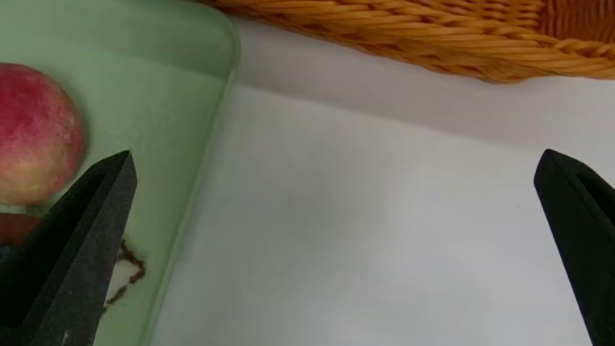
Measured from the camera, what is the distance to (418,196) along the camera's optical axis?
31.2cm

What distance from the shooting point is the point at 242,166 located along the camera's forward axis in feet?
1.03

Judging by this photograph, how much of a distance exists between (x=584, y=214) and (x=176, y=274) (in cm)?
24.0

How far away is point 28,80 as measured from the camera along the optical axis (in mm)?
262

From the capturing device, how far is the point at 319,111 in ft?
1.07

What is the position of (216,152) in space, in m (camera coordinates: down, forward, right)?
(-0.012, 0.316, -0.055)

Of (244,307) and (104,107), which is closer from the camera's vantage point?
(244,307)

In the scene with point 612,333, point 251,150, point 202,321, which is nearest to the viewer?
point 612,333

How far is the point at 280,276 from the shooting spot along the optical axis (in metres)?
0.30

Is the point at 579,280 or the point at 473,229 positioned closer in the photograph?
the point at 579,280

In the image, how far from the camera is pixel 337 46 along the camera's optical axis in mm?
337

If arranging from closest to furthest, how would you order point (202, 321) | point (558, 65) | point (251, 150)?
1. point (558, 65)
2. point (202, 321)
3. point (251, 150)

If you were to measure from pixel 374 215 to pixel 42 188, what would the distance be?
18.4cm

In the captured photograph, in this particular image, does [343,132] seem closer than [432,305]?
No

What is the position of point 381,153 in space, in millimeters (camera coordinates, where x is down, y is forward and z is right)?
(-12, 319, 44)

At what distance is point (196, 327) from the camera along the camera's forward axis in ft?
0.94

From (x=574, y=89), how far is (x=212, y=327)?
265mm

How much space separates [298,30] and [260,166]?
0.294ft

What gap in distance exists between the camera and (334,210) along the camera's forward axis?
0.31m

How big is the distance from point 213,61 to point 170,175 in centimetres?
7.7

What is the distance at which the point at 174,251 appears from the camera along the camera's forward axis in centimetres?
29.1

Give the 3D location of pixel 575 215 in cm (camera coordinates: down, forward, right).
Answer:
(0.8, 10.1, 5.1)

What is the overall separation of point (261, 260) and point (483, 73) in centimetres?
17.0
